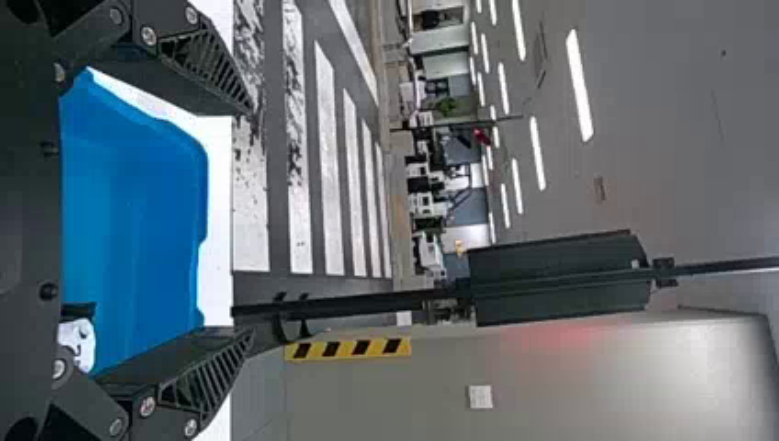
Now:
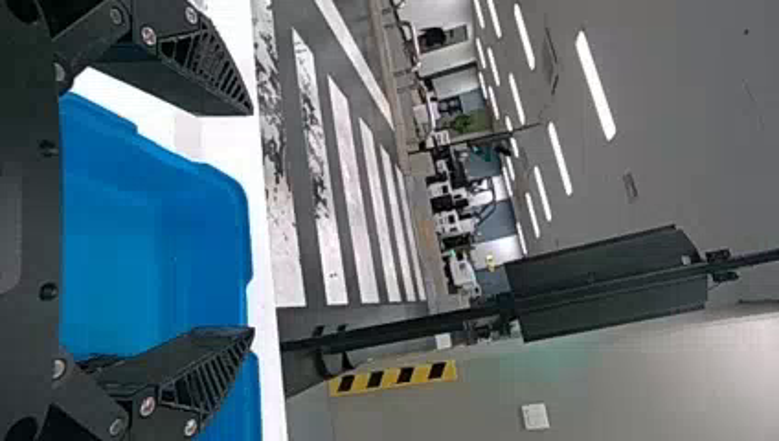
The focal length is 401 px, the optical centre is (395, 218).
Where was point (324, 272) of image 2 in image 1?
[291, 240]
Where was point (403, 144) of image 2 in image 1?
[386, 120]
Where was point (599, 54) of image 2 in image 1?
[587, 56]
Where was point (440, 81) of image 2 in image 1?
[430, 61]
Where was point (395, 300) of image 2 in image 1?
[361, 274]
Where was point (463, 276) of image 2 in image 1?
[431, 258]
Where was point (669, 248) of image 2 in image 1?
[621, 252]
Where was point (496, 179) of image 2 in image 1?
[475, 166]
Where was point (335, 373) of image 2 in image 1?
[292, 340]
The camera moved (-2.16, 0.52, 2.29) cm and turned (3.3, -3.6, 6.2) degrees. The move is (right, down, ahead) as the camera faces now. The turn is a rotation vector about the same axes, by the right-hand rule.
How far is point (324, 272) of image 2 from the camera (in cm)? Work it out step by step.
Match in image 1: (291, 240)
Lens distortion: small
Corrected for the turn = (291, 240) rotated by (-3.3, 3.6, -6.2) degrees = (321, 272)
Shift in x = 321 - 324 = -3 px, too small to triangulate
Depth by eye ~ 279.1 cm
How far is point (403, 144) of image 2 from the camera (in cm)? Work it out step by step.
Match in image 1: (386, 120)
Lens distortion: small
Corrected for the turn = (386, 120) rotated by (-3.3, 3.6, -6.2) degrees = (402, 144)
Shift in x = 402 - 403 = -1 px, too small to triangulate
Depth by eye ~ 724.6 cm
